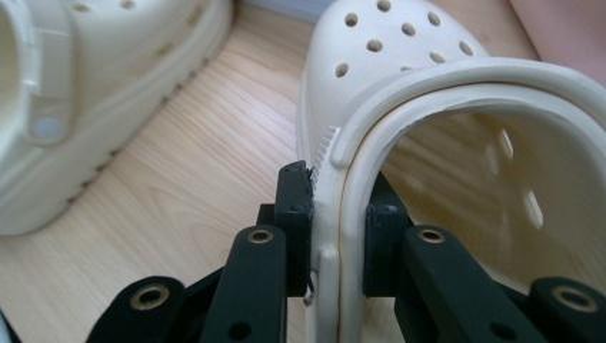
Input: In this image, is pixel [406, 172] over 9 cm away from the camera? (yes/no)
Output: Yes.
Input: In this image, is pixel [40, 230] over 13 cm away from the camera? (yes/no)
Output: Yes.
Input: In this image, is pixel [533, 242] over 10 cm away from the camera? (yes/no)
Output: Yes.
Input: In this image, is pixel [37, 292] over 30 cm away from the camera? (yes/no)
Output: No.
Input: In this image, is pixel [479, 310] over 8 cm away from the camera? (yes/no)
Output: No.
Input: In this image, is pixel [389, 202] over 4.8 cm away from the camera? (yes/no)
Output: Yes.
